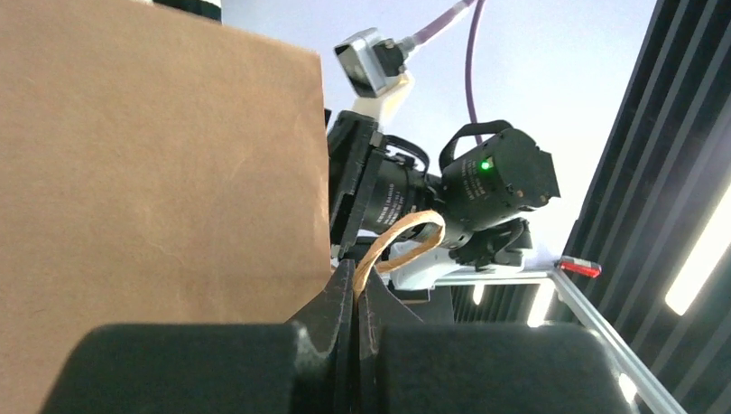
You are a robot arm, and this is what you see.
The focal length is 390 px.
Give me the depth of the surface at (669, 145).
2046 mm
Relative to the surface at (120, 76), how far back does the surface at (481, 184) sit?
132 mm
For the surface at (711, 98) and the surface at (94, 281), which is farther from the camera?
the surface at (711, 98)
